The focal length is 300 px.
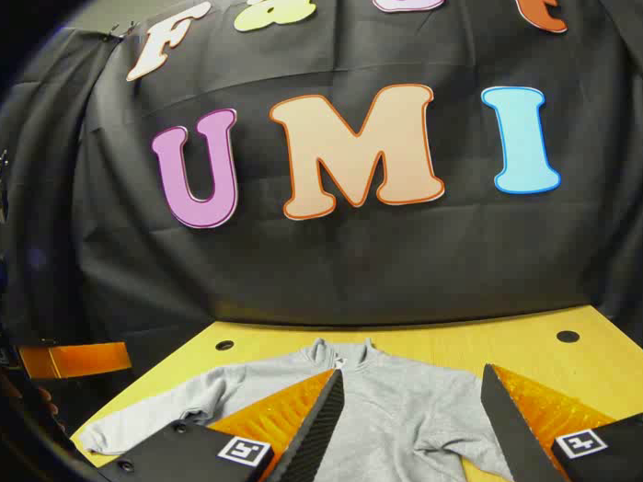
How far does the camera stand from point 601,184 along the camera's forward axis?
47.9 cm

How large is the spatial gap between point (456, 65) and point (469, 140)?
223 millimetres

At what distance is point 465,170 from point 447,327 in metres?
0.431

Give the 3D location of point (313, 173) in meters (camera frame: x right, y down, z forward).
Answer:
(-0.024, -0.170, 0.649)

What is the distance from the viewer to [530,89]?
494mm

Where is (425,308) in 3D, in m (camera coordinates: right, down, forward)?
(0.247, 0.189, 0.668)

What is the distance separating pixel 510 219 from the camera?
569 mm

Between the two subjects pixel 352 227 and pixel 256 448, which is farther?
pixel 352 227

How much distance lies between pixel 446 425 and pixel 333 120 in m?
0.686

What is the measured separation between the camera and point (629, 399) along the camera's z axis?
0.205 metres

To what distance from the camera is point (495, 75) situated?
51.1 cm

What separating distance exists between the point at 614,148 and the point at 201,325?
4.368ft

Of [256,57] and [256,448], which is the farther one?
[256,57]

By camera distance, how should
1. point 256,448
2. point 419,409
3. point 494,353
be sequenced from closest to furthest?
1. point 256,448
2. point 419,409
3. point 494,353

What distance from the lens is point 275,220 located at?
0.705 metres

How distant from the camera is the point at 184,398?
0.477 metres

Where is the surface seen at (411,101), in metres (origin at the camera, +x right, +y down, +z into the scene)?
(0.178, -0.356, 0.569)

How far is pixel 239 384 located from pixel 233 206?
457 millimetres

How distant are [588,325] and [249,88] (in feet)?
3.501

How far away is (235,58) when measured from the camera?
0.625 m

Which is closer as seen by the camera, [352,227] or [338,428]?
[338,428]

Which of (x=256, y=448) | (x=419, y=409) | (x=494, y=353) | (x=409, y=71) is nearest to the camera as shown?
(x=256, y=448)

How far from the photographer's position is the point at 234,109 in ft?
2.130
